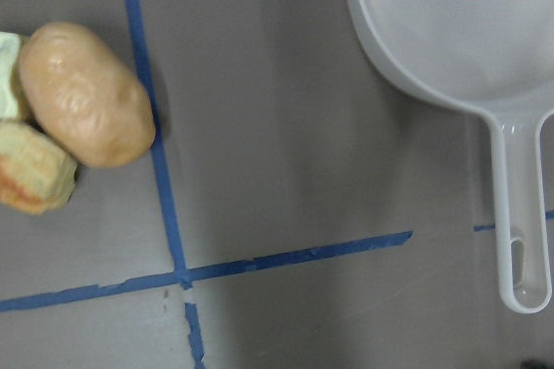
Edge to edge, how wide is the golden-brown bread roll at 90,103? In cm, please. 6.3 centimeters
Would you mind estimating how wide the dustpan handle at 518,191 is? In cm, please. 3.2 centimeters
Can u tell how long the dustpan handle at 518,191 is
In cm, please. 13.1 centimeters
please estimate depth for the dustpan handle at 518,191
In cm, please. 30.6 centimeters
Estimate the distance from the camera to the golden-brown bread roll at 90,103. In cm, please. 27.8 centimeters
